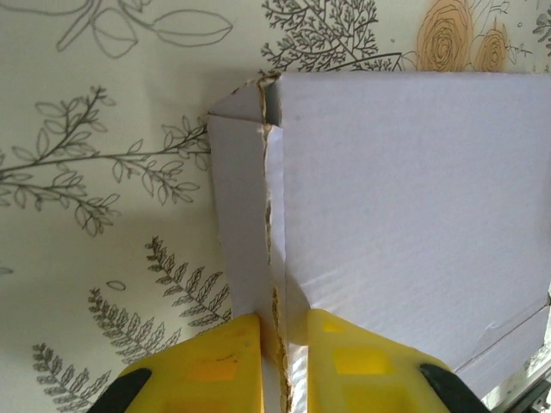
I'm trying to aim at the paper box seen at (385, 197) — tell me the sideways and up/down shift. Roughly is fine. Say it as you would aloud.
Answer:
Twenty-nine millimetres to the right; thirty-two millimetres up
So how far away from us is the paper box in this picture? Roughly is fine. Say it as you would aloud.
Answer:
Ninety-seven millimetres
